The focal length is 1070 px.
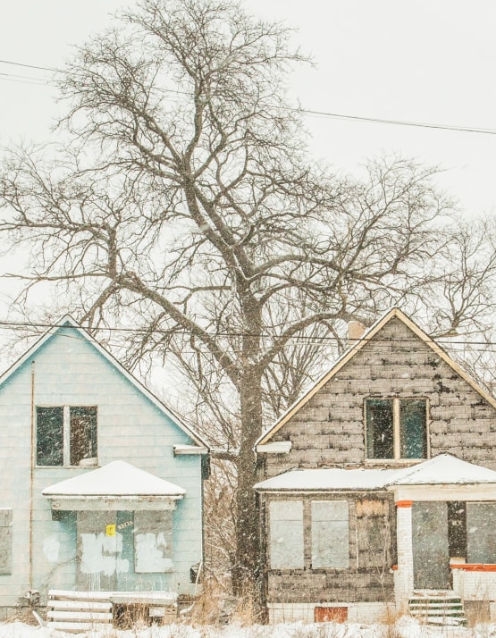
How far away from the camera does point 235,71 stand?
97.2 feet

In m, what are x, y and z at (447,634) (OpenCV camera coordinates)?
(3.34, 5.30, 18.16)

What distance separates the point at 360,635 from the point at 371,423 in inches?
316

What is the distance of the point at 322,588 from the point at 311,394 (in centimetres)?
426

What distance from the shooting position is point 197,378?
30.1 metres

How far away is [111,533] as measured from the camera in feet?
77.7

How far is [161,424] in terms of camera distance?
2429cm

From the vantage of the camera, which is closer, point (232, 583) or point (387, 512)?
point (387, 512)

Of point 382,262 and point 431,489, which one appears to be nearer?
point 431,489

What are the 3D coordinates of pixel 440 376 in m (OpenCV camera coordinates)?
(4.42, 1.32, 24.65)

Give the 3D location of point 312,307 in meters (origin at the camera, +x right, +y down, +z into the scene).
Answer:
(1.78, -0.31, 29.53)

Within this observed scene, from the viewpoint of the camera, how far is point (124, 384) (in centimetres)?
2437

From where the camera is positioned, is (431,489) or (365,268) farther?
(365,268)

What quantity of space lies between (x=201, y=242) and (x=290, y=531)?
909 cm

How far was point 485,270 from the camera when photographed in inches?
1255

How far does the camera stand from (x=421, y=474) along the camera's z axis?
23.1 metres

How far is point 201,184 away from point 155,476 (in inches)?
392

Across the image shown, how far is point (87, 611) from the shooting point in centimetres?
2169

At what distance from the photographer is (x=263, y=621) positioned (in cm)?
2420

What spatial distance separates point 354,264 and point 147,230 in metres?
5.75

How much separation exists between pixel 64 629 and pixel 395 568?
23.9 ft
